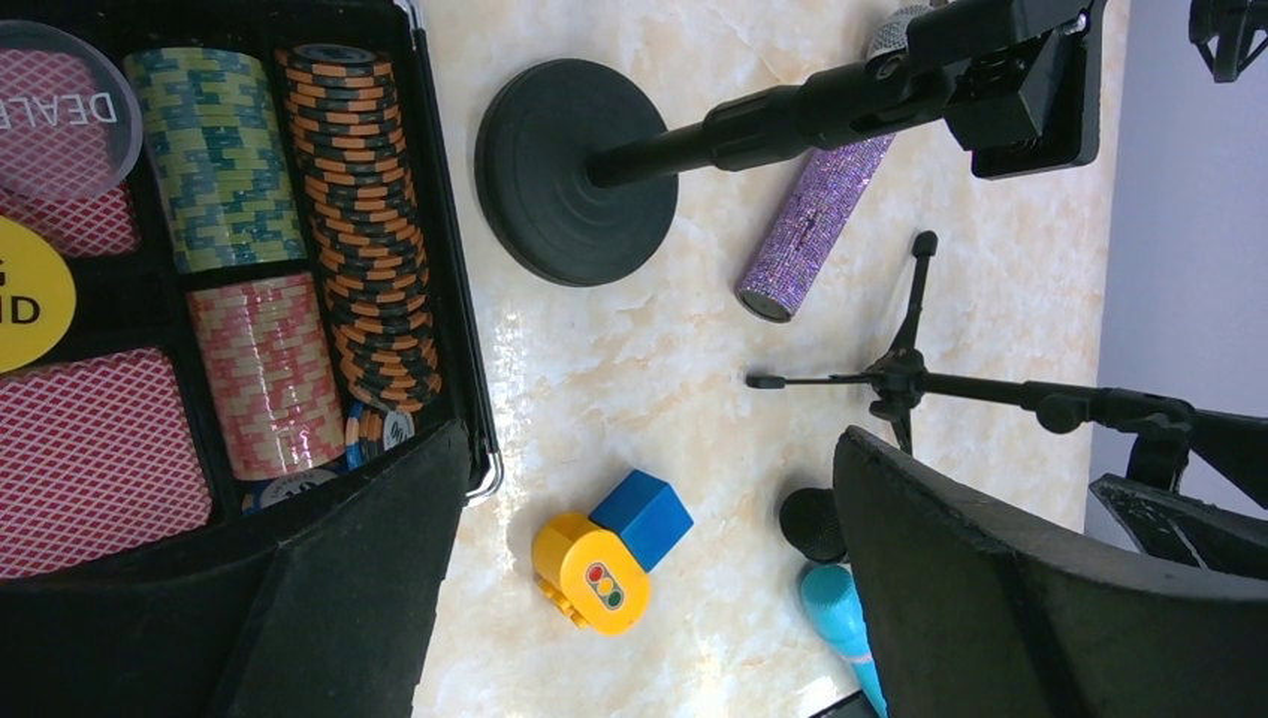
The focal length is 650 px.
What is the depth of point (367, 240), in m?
0.236
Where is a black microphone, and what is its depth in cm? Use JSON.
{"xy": [808, 512], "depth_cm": 41.3}
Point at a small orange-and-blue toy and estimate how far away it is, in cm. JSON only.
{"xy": [600, 549], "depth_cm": 31.9}
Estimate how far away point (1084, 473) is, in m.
0.742
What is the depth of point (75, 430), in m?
0.205
